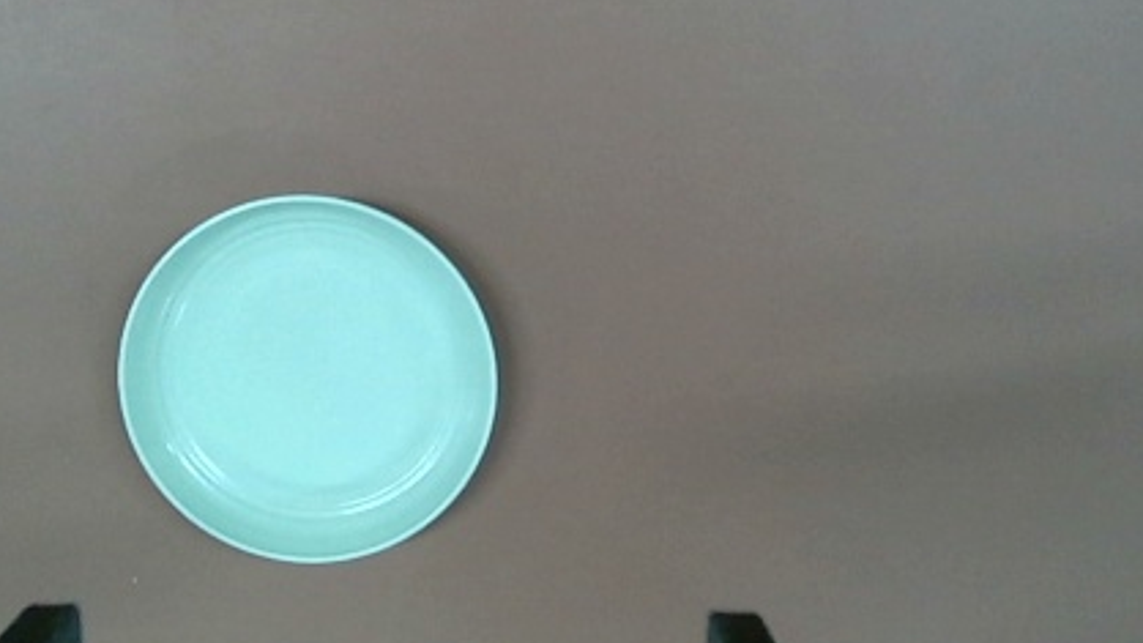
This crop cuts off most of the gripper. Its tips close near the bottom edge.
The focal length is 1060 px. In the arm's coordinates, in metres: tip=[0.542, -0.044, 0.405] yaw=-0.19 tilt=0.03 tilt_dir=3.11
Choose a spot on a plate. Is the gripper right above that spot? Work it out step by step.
Plate: at (307, 343)
Where the gripper would land: (469, 270)
Gap right in the image ≈ -0.087 m
Gap up in the image ≈ -0.039 m
Image right, in the arm's axes = (cos(yaw), sin(yaw)) = (cos(-0.19), sin(-0.19)) = (0.982, -0.189)
Image up, in the arm's axes = (-sin(yaw), cos(yaw)) = (0.189, 0.982)
Move = gap right × image right + gap up × image up = -0.087 × (0.982, -0.189) + (-0.039) × (0.189, 0.982) = (-0.093, -0.022) m
Target = tip + move = (0.542, -0.044) + (-0.093, -0.022) = (0.449, -0.066) m
Length of the move = √((-0.093)² + (-0.022)²) = 0.096 m
Lined up (within 0.02 m)? 0.096 ≥ 0.02, so no
